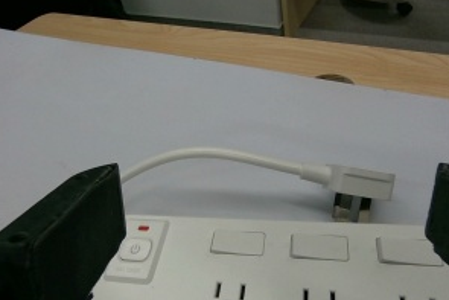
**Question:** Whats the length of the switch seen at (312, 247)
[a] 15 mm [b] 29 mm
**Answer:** b

